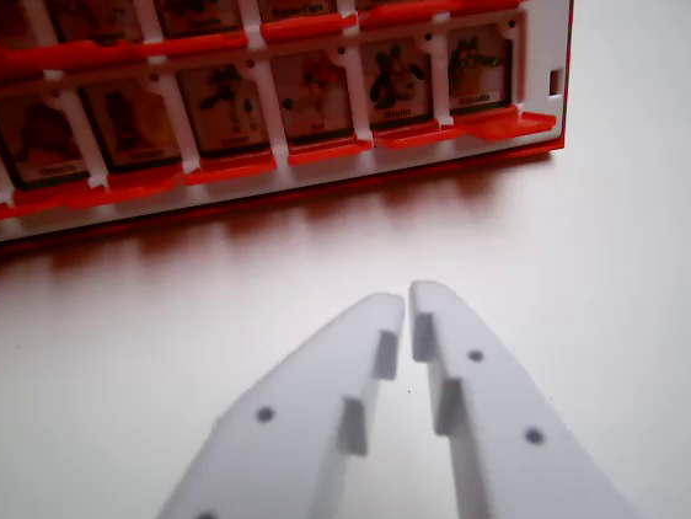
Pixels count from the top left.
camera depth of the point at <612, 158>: 0.177 meters.
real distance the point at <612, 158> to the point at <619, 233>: 0.036 meters.
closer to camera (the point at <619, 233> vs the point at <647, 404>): The point at <647, 404>.
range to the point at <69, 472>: 0.136 meters.
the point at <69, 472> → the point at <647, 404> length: 0.188 meters.
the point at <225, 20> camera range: 0.142 meters.
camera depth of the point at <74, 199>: 0.138 meters.
